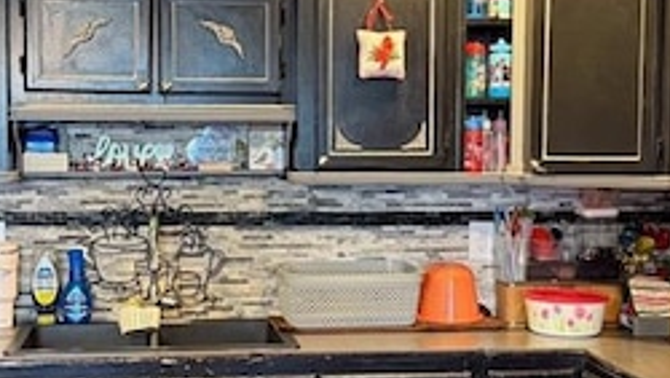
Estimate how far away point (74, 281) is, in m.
3.602
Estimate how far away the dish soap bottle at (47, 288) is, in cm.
359.8
